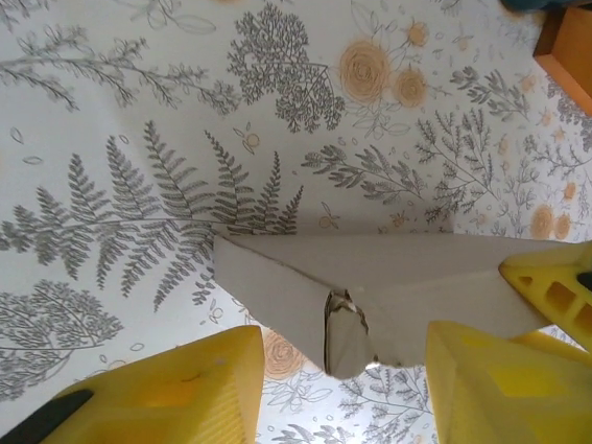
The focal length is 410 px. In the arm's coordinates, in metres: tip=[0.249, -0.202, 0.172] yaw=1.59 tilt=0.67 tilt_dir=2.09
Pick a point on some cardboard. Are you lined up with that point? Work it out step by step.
Cardboard: pixel (353, 300)
Going straight down, the gripper lands at: (179, 223)
Error right in the picture: about 0.016 m
Error up in the picture: about 0.000 m
Picture right, in the arm's axes = (cos(yaw), sin(yaw)) = (cos(1.59), sin(1.59)) = (-0.019, 1.000)
Picture up, in the arm's axes = (-sin(yaw), cos(yaw)) = (-1.000, -0.019)
Move = error right * picture right + error up * picture up = 0.016 * (-0.019, 1.000) + 0.000 * (-1.000, -0.019) = (0.000, 0.016) m
Goal = tip + move = (0.249, -0.202) + (0.000, 0.016) = (0.249, -0.186) m
Distance to move = sqrt(0.000^2 + 0.016^2) = 0.016 m
Lined up (within 0.02 m)? 0.016 < 0.02, so yes
